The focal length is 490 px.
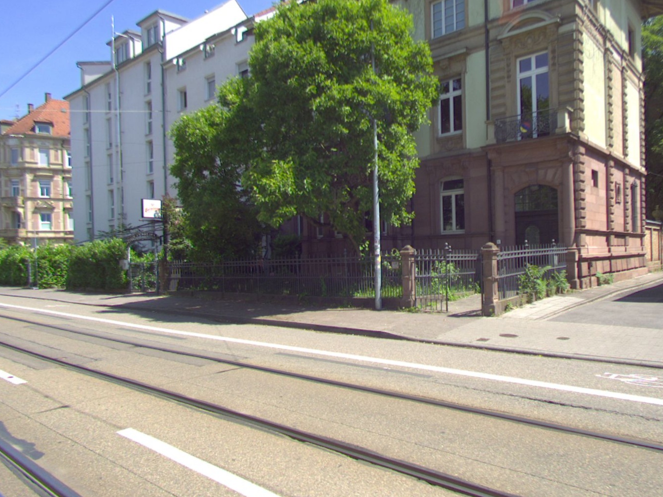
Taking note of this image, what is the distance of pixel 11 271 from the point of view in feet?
121

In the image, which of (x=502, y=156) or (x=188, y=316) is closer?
(x=188, y=316)

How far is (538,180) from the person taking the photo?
53.7 feet

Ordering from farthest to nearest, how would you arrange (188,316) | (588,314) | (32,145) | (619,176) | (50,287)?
(32,145), (50,287), (619,176), (188,316), (588,314)

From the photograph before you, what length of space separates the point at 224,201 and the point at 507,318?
9.65 metres

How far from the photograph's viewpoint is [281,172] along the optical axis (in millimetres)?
12846

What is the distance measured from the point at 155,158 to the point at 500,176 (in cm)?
2545

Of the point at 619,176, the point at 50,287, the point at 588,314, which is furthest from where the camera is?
the point at 50,287

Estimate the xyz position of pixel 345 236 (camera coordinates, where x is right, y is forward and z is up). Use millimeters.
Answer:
(589, 20130, 485)

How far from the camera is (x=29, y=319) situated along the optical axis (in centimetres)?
1396

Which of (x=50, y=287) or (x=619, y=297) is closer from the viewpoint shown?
(x=619, y=297)

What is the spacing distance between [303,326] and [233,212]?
8368 mm

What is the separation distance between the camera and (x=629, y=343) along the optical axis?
7.65m

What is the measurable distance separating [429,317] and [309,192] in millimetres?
4694

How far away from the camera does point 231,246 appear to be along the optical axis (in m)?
19.4

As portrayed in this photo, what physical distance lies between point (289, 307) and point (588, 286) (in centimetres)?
929

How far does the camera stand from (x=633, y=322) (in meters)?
8.95

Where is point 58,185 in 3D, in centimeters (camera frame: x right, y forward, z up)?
(-3132, 6048, 703)

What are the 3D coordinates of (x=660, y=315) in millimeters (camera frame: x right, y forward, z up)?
(6687, 9374, -1320)

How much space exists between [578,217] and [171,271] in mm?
16986

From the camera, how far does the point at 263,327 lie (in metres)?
11.6

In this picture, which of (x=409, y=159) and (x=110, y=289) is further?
(x=110, y=289)

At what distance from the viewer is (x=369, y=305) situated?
44.9ft
